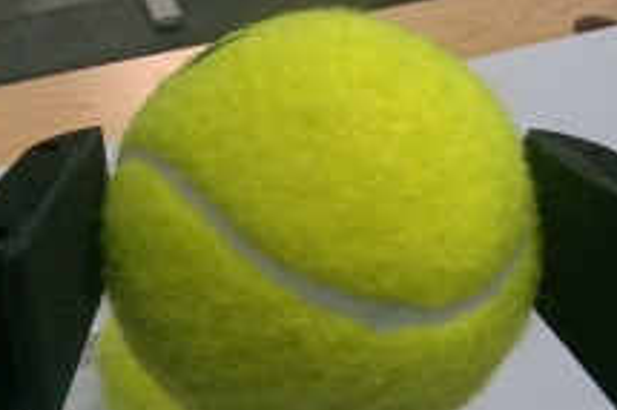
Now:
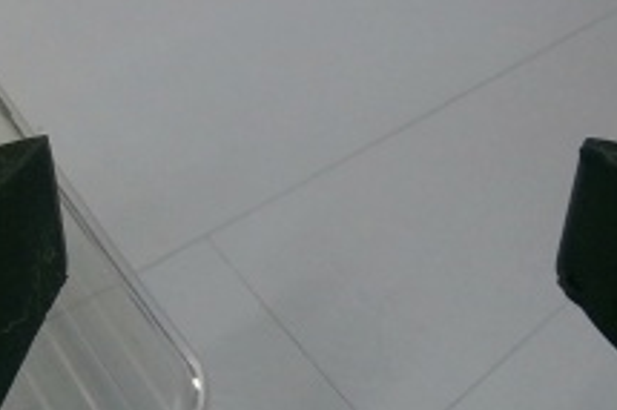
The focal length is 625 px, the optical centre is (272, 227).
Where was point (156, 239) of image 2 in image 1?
out of view
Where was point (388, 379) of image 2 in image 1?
out of view
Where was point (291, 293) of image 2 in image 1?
out of view
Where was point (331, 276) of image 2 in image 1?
out of view
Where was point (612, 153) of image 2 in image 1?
on the gripper
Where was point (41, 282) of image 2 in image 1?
on the gripper
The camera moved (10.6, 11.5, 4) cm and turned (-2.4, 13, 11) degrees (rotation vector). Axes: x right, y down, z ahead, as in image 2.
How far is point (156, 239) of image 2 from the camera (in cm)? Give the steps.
Match in image 1: out of view, so can't triangulate
Depth by eye ≈ 20.8 cm
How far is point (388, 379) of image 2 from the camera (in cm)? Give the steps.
Match in image 1: out of view, so can't triangulate
Depth by eye ≈ 18.8 cm
